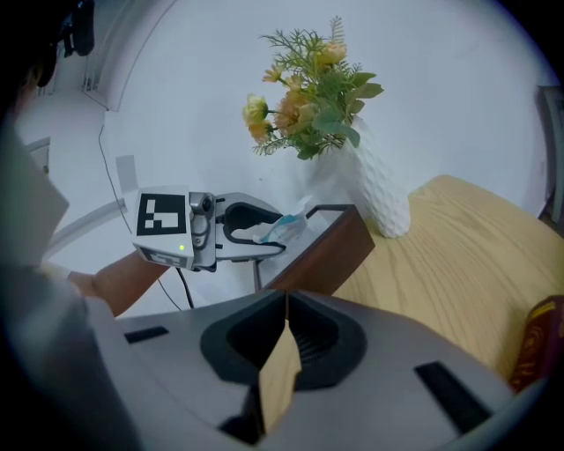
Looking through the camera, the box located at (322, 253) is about 18.3 centimetres away.
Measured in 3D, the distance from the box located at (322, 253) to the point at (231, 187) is 30.0 centimetres.
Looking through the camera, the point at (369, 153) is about 13.9 centimetres away.
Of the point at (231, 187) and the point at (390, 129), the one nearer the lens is the point at (390, 129).
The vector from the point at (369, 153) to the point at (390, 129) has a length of 15.9 centimetres.
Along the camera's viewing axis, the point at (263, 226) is 37.7 centimetres out.
